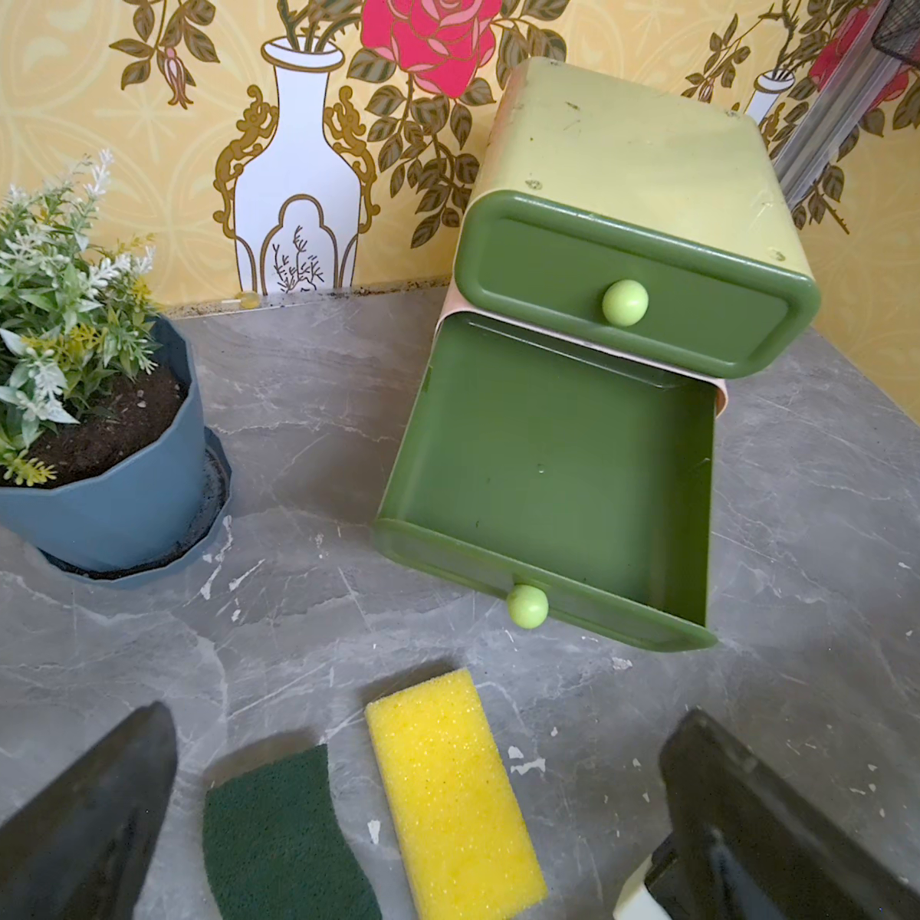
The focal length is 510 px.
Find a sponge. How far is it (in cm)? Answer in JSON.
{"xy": [474, 873], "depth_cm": 27.4}
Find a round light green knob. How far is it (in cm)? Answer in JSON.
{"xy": [628, 298], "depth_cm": 28.4}
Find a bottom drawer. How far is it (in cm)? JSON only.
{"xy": [551, 481], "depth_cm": 36.4}
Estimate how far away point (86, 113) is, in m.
0.386
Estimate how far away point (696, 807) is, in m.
0.085
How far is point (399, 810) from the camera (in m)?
0.286
